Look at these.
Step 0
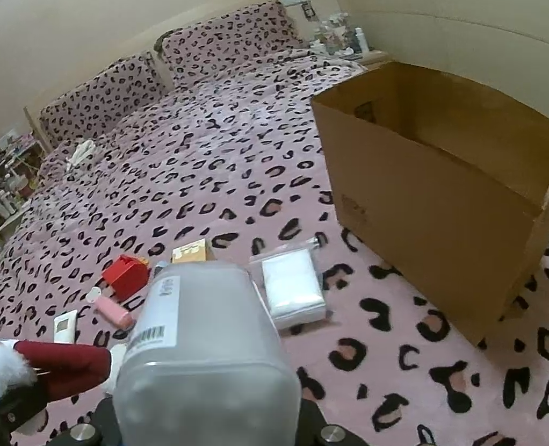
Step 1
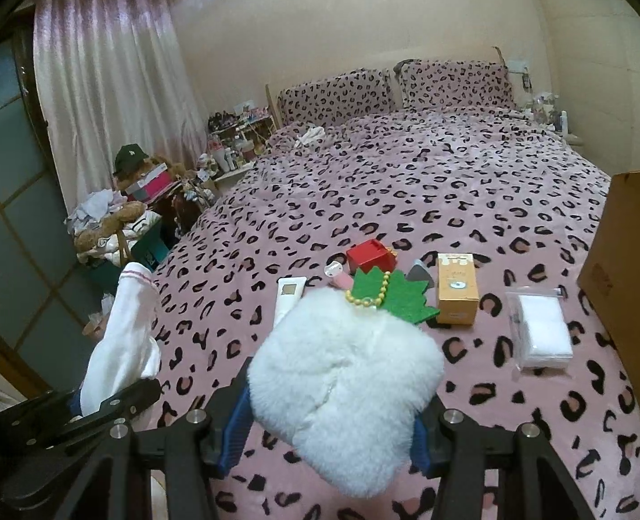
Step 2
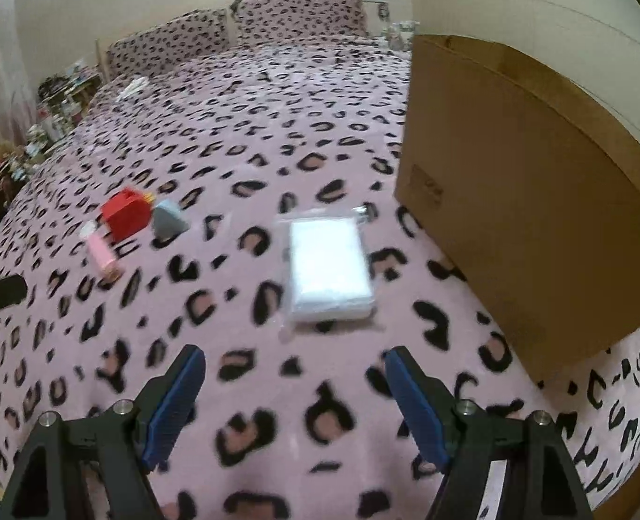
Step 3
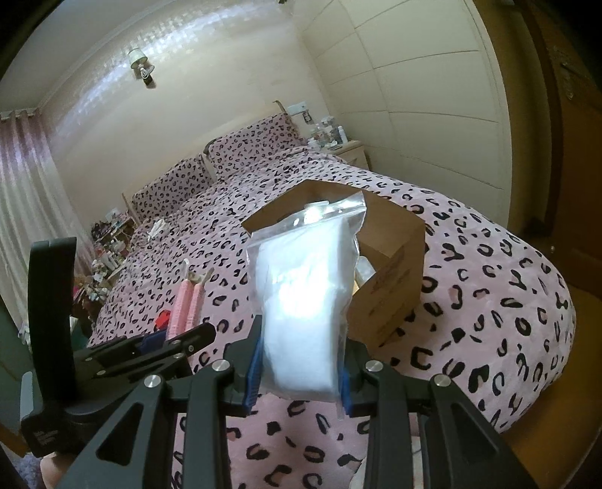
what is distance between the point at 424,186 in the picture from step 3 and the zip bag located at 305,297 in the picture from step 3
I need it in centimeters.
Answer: I'd say 145.6 cm.
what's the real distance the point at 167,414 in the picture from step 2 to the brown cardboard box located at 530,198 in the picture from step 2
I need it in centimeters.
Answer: ~20.1 cm
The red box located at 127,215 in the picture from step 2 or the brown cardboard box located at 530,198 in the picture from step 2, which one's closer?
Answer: It's the brown cardboard box.
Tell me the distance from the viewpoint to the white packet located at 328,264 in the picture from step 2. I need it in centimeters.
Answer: It's 21.2 cm away.
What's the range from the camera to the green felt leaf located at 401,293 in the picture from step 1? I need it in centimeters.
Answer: I'd say 10.3 cm.
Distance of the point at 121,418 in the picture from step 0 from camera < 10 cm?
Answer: yes
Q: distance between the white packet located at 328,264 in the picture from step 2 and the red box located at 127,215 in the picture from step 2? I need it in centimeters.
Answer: About 24.2 cm.
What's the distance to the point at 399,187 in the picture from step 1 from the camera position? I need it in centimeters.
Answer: It's roughly 59.3 cm from the lens.
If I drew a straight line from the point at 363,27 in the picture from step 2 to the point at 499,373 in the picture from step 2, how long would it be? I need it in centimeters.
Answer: It's about 181.7 cm.
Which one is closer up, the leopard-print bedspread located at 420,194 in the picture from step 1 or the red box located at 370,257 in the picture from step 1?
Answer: The red box, it seems.
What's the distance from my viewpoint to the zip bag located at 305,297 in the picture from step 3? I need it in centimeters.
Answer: 9.6 cm or so.
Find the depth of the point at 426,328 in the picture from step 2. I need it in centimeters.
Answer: Estimated at 20.5 cm.
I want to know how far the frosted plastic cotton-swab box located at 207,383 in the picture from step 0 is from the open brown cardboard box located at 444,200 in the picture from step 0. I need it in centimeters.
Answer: approx 21.8 cm
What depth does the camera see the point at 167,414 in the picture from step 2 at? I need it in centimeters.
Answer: It's roughly 6.8 cm from the lens.
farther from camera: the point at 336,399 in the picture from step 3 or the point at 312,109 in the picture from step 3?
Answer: The point at 312,109 in the picture from step 3 is the farther one.
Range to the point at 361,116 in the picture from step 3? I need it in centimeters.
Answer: It's roughly 142.1 cm from the lens.
